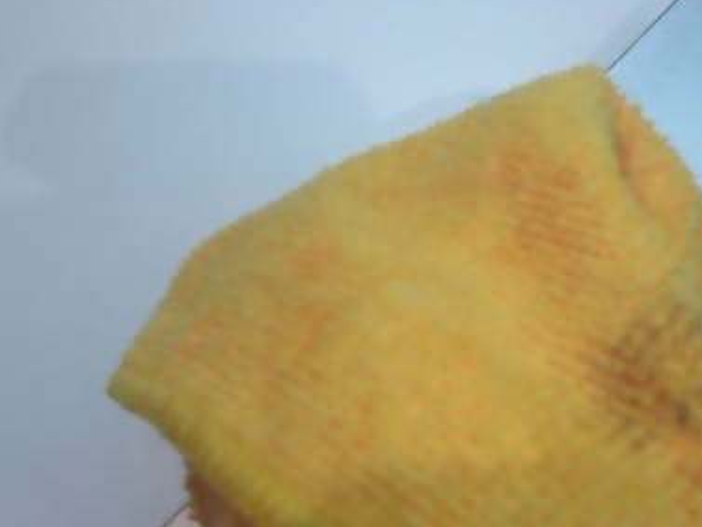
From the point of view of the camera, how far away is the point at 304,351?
81 millimetres

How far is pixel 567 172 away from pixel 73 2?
177 mm

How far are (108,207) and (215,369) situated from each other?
13.0 cm

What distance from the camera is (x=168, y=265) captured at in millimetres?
195

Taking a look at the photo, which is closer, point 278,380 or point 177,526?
point 278,380

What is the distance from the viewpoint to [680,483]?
0.225 ft

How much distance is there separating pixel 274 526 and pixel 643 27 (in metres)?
0.16

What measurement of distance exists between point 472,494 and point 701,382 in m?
0.02

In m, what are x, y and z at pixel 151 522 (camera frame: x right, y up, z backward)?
(-0.039, -0.052, -0.172)

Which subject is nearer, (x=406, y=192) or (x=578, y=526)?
(x=578, y=526)

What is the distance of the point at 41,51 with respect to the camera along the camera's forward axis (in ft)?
0.74

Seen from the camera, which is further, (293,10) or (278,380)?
(293,10)

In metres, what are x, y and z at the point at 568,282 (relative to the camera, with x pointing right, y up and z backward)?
(0.022, -0.002, -0.084)

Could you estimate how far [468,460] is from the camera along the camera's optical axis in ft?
0.23

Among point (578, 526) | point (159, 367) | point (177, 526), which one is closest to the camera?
point (578, 526)

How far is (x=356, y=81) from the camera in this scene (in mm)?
204

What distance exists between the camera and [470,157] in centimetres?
9.6

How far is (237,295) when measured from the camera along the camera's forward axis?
9.0cm

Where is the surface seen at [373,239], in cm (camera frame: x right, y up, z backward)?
(0.2, 0.3, -9.0)

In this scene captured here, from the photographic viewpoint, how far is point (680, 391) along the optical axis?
74mm

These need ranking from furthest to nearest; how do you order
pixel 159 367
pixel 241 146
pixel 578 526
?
pixel 241 146 → pixel 159 367 → pixel 578 526

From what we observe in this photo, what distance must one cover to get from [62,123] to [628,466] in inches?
7.11

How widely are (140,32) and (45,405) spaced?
95 millimetres
